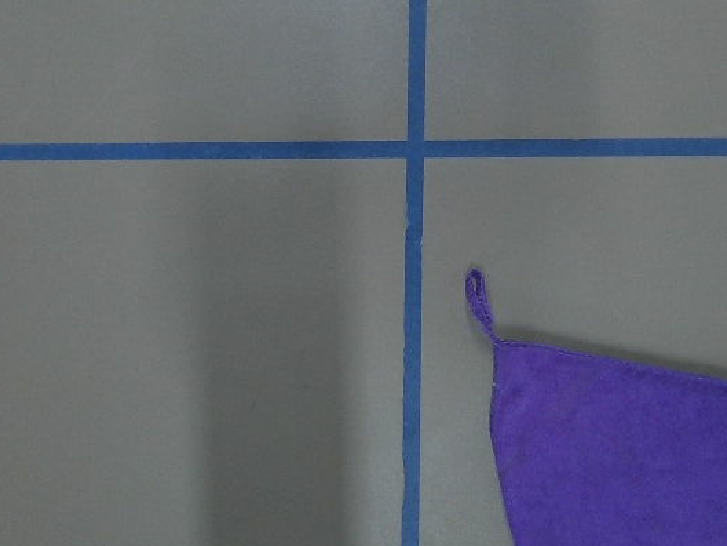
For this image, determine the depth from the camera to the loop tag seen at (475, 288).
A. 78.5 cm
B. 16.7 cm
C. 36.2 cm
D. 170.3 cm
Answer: C
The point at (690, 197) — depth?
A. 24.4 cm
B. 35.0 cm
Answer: B
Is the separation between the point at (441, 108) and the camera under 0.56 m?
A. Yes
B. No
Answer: A
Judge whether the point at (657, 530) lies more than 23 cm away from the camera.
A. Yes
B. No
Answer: A
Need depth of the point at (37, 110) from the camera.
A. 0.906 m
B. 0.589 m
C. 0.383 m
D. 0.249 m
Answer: C
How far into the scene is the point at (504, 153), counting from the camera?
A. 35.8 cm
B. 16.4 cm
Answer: A
